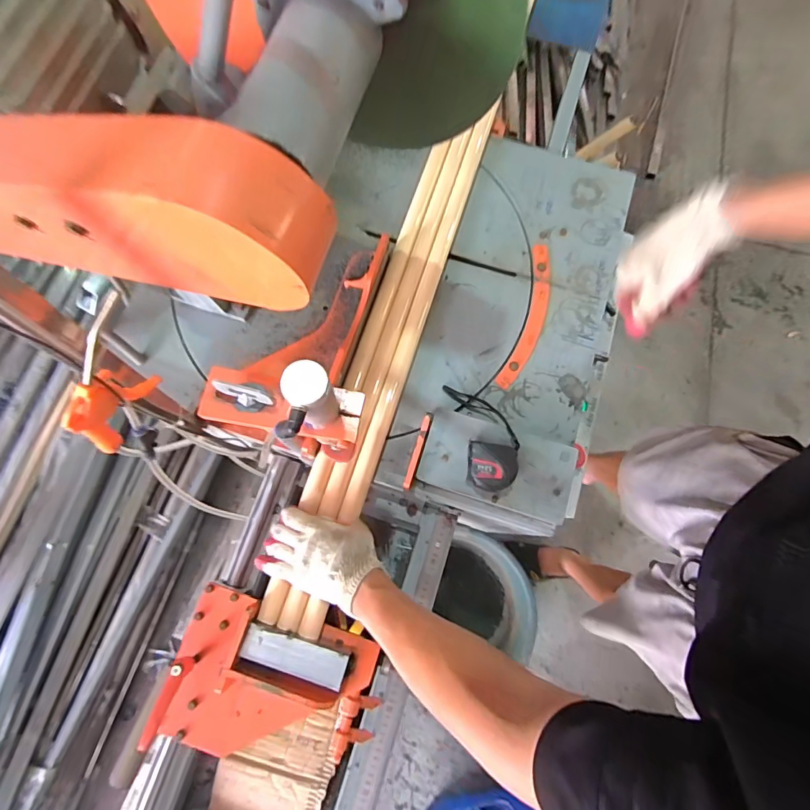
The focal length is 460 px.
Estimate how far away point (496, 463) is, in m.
0.582
